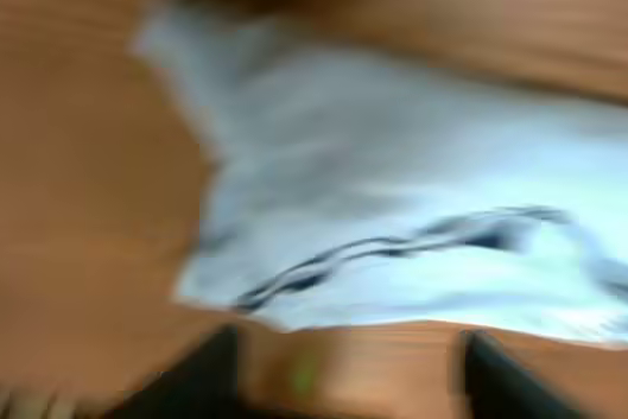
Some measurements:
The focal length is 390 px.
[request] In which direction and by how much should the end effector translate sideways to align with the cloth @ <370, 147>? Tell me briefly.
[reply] Around 0.9 centimetres right.
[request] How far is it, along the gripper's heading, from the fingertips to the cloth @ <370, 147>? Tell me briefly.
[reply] 10.4 centimetres more.
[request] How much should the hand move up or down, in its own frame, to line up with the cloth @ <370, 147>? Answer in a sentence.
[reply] Jog 1.7 centimetres up.
